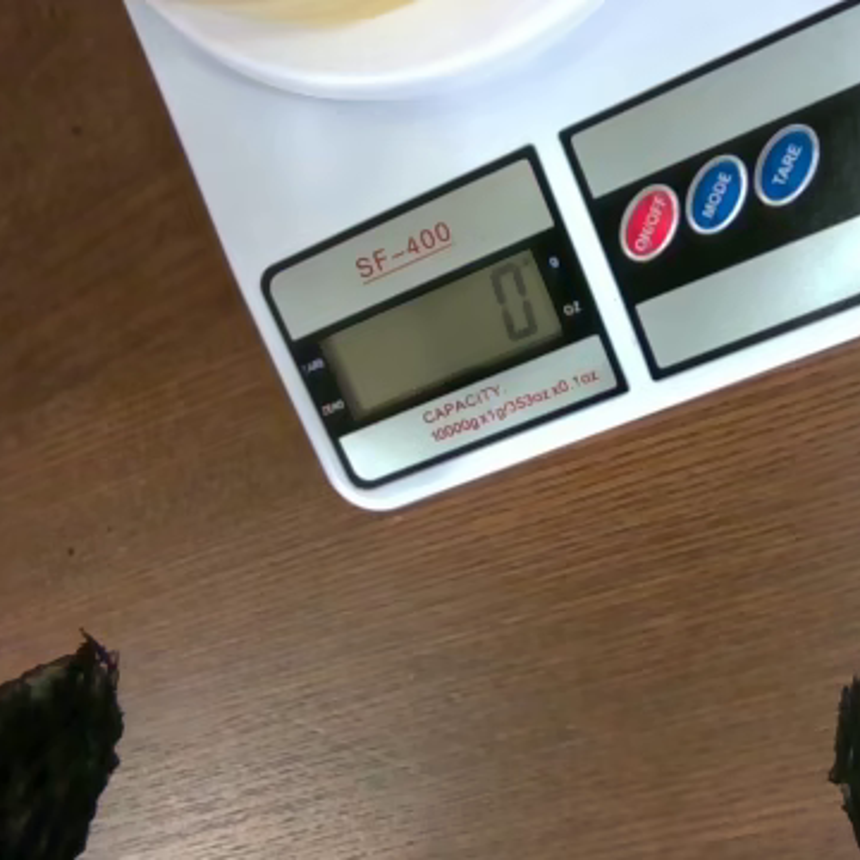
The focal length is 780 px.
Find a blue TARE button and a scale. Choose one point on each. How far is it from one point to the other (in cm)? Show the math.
Blue TARE button: at (789, 156), depth ≈ 15.4 cm
Scale: at (562, 223), depth ≈ 16.3 cm
Difference in the image plane ≈ 4.6 cm
Depth difference = 16.3 - 15.4 = 0.9 cm
Total distance = √(difference in the image plane² + depth difference²) = √(4.6² + 0.9²) = 4.7 cm
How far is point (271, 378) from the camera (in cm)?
20.3
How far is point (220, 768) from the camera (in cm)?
22.1
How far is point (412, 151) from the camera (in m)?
0.165
